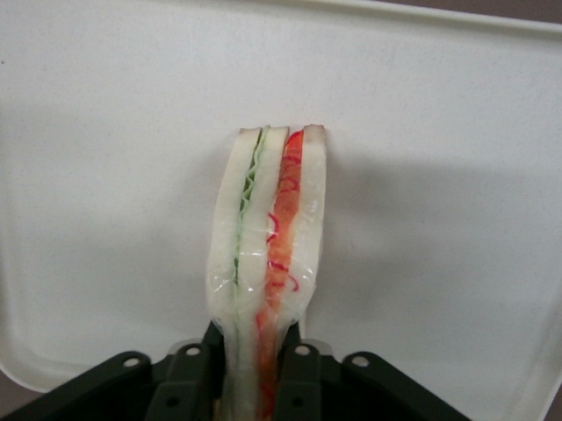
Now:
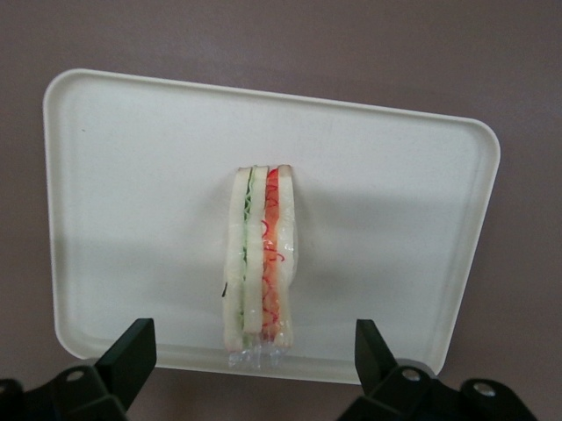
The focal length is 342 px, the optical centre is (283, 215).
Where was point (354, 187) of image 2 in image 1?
[424, 158]
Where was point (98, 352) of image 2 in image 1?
[54, 379]
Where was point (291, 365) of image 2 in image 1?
hidden
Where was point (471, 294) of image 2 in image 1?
out of view
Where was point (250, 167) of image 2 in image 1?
[259, 129]
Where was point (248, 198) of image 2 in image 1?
[251, 176]
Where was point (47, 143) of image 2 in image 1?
out of view
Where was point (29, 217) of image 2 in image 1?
out of view
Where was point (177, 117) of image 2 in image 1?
[145, 42]
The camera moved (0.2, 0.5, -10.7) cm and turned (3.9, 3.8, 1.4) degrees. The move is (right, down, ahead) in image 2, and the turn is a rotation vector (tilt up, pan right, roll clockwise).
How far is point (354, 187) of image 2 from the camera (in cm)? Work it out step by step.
Match in image 1: (424, 158)
Lens distortion: small
Without the rotation = (424, 158) rotated by (-3.9, -3.8, -1.4) degrees = (396, 180)
Shift in x = 396 - 354 = 42 px
Pixels from centre = 396 - 283 = 113 px
Depth = (focal length * move right - pixels from centre * move ahead) / shift = (342 * 0.2 - 113 * (-10.7)) / 42 = (68.4 - (-1209.1)) / 42 = 1277.5 / 42 = 30.4 cm
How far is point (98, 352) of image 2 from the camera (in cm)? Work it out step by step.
Match in image 1: (54, 379)
Lens distortion: small
Without the rotation = (54, 379) rotated by (-3.9, -3.8, -1.4) degrees = (15, 424)
Shift in x = 15 - 98 = -83 px
Pixels from centre = 15 - 283 = -268 px
Depth = (focal length * move right - pixels from centre * move ahead) / shift = (342 * 0.2 - (-268) * (-10.7)) / (-83) = (68.4 - 2867.6) / (-83) = -2799.2 / (-83) = 33.7 cm
